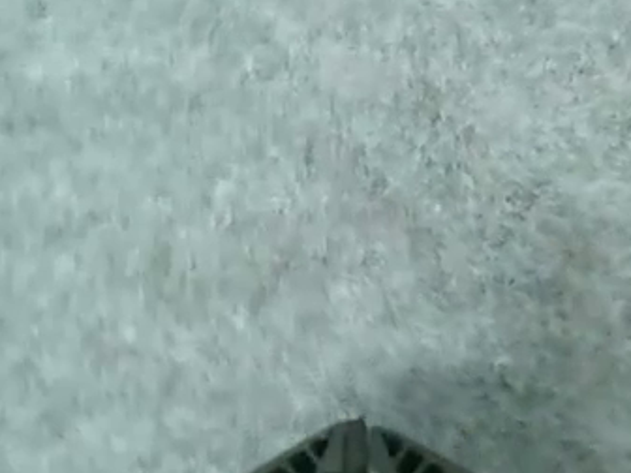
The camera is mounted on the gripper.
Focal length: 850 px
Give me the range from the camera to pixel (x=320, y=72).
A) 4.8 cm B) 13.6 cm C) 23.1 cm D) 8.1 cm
C
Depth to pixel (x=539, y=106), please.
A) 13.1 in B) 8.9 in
B
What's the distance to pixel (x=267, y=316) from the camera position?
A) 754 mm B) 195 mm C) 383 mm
B
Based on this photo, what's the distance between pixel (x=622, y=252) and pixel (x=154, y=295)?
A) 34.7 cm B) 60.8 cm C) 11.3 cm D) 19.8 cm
C
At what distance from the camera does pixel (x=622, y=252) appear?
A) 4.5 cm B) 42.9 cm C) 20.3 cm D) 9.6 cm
C
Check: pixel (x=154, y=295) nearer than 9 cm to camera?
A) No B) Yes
A
